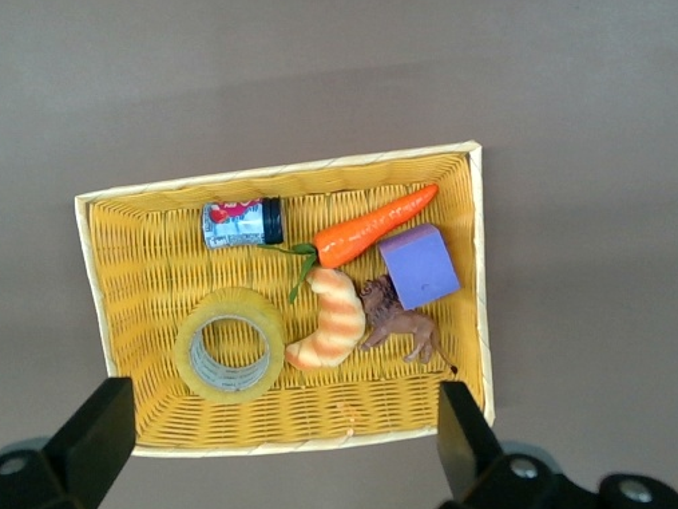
**Question:** Which side should the yellow basket at (149,259) be moved toward, right or left in this photo, to come in line with the gripper?
**Answer:** right

**Question:** what's the camera-frame offset from the yellow basket at (149,259) to the carrot at (344,241) (left/right, up/down, forward/back)?
**Answer:** 21.0 cm to the right, then 2.1 cm up, then 3.4 cm back

**Question:** which direction does the tape at (222,383) need to go to line up with the gripper, right or left as seen in the picture?
**Answer:** right

**Question:** Going by the picture alone, is the carrot at (344,241) up or down from the tape at (222,383)? One word.
**Answer:** up

